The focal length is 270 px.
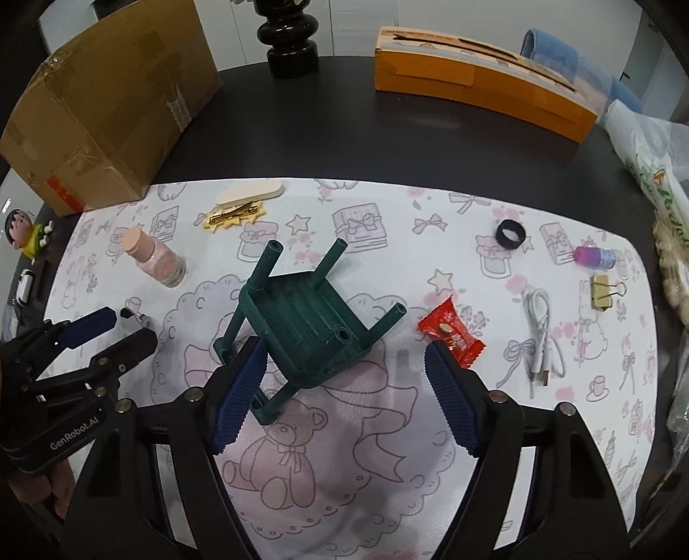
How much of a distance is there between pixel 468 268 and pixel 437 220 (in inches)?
1.77

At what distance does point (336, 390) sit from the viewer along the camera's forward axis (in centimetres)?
15.1

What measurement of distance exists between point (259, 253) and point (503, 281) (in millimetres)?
185

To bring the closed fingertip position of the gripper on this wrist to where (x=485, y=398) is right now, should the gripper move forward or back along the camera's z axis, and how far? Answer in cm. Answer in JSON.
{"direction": "back", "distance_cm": 6.2}

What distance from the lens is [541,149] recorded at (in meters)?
0.238

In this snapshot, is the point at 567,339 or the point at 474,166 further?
the point at 474,166

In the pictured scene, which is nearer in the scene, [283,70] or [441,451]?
[441,451]

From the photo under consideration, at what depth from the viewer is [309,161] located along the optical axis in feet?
0.752

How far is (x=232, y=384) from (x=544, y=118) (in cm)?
43.8

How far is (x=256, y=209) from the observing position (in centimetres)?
20.3

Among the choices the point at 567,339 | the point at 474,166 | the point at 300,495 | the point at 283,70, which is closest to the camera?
the point at 300,495

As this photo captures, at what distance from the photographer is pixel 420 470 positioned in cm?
12.7

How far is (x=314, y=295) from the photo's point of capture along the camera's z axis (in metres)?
0.162

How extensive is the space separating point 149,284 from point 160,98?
0.228 m

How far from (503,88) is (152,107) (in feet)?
1.404

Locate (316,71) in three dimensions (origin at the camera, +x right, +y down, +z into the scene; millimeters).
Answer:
(-45, -312, 321)

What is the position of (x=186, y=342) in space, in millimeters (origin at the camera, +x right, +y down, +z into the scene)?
(-118, 51, 166)

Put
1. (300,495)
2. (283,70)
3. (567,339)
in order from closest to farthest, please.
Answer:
(300,495), (567,339), (283,70)

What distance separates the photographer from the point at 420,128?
247mm

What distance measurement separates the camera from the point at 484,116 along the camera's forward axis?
26.1 cm

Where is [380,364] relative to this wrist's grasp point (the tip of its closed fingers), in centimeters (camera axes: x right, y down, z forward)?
(2.0, 2.0, 2.8)

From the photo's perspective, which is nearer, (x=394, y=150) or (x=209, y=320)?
(x=209, y=320)

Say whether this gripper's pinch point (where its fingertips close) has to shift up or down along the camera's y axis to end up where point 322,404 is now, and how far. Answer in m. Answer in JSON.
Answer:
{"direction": "down", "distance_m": 0.043}

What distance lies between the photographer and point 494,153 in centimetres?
23.0

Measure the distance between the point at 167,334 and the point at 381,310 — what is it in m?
0.163

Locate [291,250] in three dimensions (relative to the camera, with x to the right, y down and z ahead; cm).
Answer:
(-4.0, -1.7, 19.2)

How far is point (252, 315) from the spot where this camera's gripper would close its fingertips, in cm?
5.0
